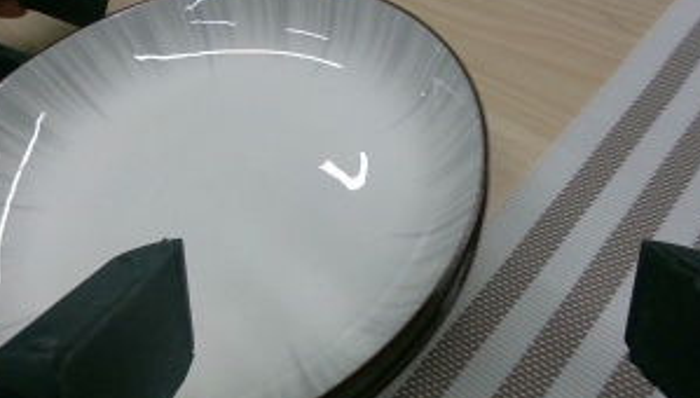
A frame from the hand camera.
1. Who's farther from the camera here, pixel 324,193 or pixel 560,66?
Pixel 560,66
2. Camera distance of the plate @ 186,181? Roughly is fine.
Approx. 21 centimetres
